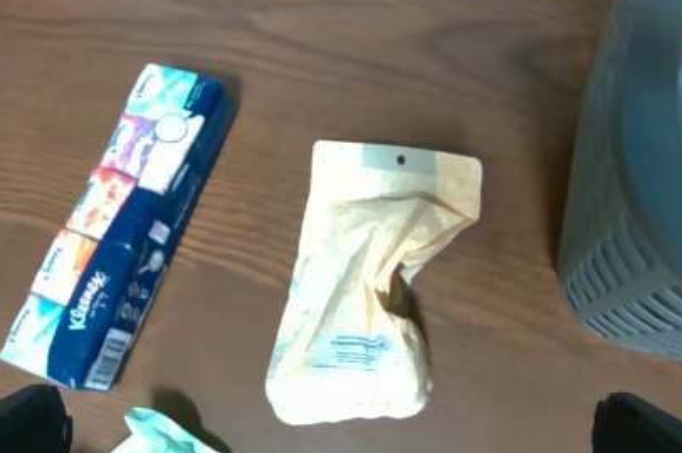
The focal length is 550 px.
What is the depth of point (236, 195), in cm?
47.9
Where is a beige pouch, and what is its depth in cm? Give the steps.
Pixel: (395, 193)
Endpoints: (347, 418), (403, 148)
Size in the image = sqrt((403 - 347)^2 + (418 - 148)^2) = 276 px
Real size ≈ 20.8 cm
Depth = focal length * real size / size in the image = 550 * 20.8 / 276 = 41.4 cm
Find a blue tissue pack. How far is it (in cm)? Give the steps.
Pixel: (78, 324)
Endpoints: (77, 204), (174, 250)
Size in the image = sqrt((174 - 77)^2 + (250 - 204)^2) = 107 px
Real size ≈ 8.3 cm
Depth = focal length * real size / size in the image = 550 * 8.3 / 107 = 42.7 cm
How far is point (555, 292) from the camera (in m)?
0.42
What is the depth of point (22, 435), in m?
0.08
